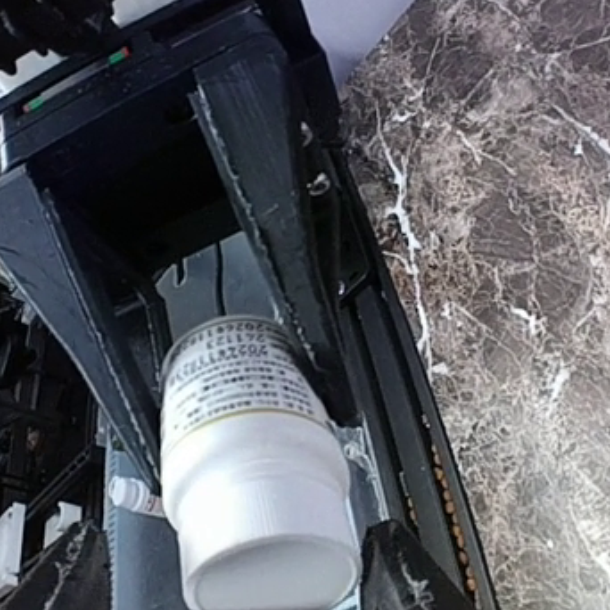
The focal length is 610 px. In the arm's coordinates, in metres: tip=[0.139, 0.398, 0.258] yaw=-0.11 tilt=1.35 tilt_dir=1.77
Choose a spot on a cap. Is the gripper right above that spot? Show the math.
Cap: at (266, 562)
Spot straight below the gripper: (235, 550)
Error right in the image ≈ 0.012 m
Error up in the image ≈ -0.005 m
Image right, in the arm's axes = (cos(yaw), sin(yaw)) = (cos(-0.11), sin(-0.11)) = (0.994, -0.110)
Image up, in the arm's axes = (-sin(yaw), cos(yaw)) = (0.110, 0.994)
Move = error right × image right + error up × image up = 0.012 × (0.994, -0.110) + (-0.005) × (0.110, 0.994) = (0.011, -0.006) m
Goal = tip + move = (0.139, 0.398) + (0.011, -0.006) = (0.150, 0.392) m
Distance to move = √(0.011² + (-0.006)²) = 0.013 m
Lined up (within 0.02 m)? 0.013 < 0.02, so yes
